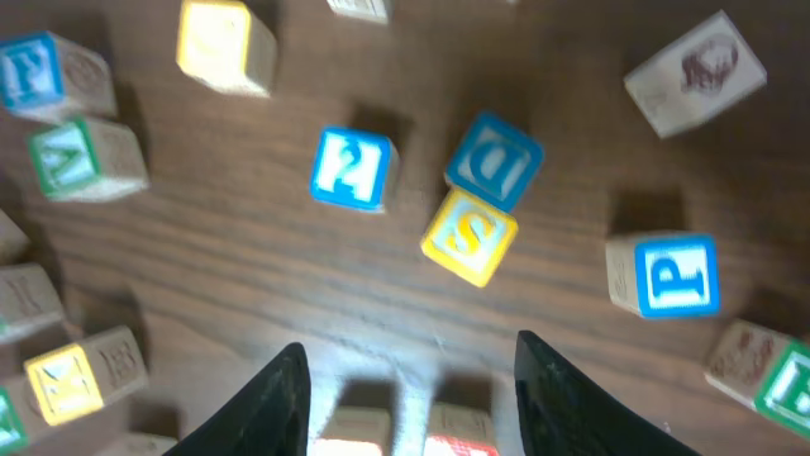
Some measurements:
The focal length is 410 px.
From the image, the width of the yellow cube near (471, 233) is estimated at 0.031 meters.
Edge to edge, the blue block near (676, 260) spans 0.031 meters.
